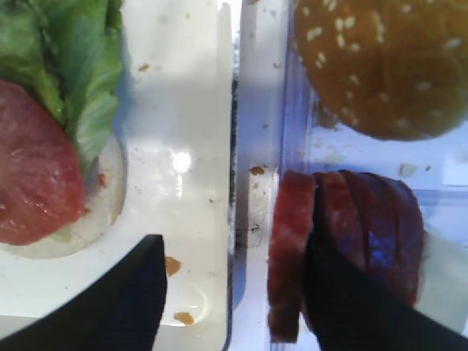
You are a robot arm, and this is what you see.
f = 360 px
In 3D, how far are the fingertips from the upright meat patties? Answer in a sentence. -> It measures 2.0 centimeters.
